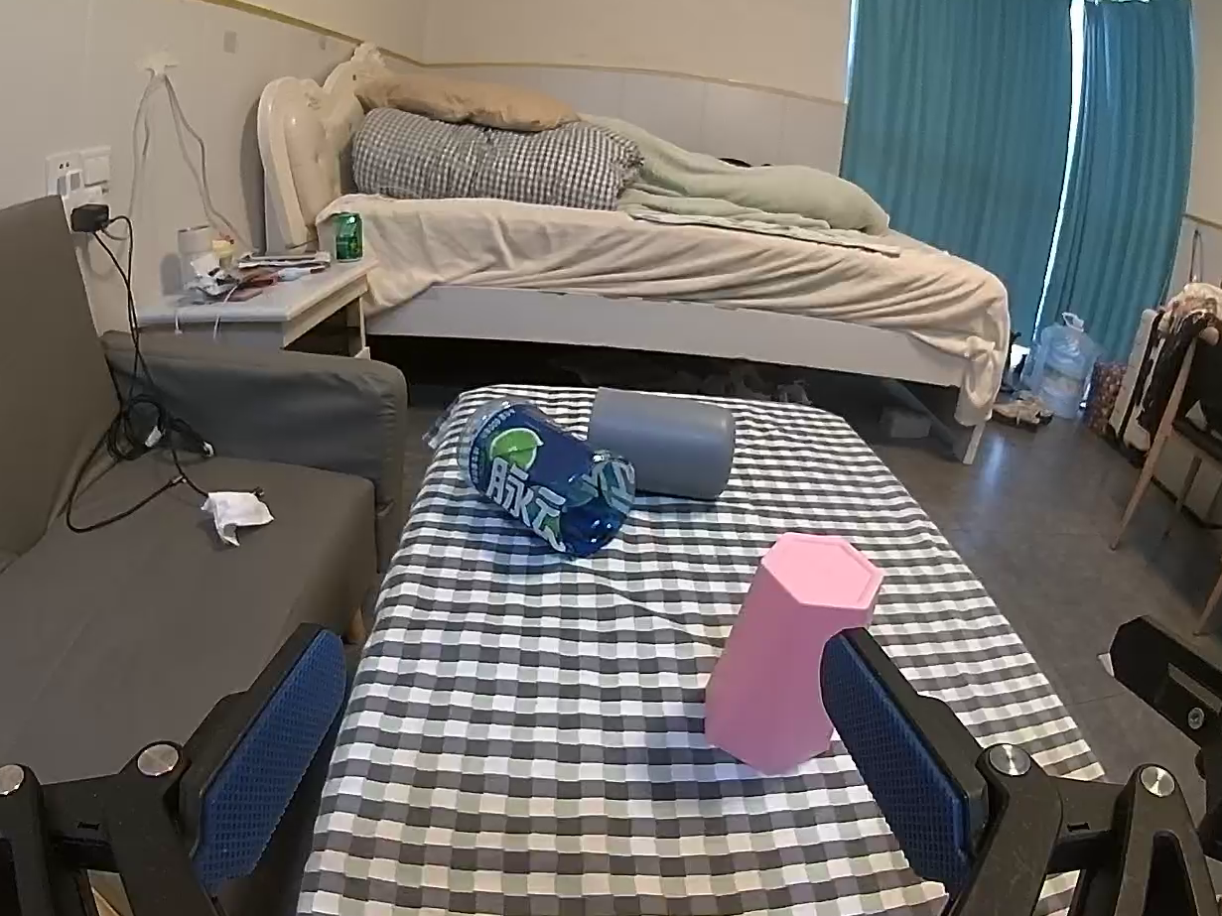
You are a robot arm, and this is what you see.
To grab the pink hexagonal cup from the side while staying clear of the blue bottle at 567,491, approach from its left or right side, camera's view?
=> right
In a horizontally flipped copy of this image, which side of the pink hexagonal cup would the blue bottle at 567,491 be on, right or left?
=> right
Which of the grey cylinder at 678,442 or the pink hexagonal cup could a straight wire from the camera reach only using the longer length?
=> the grey cylinder
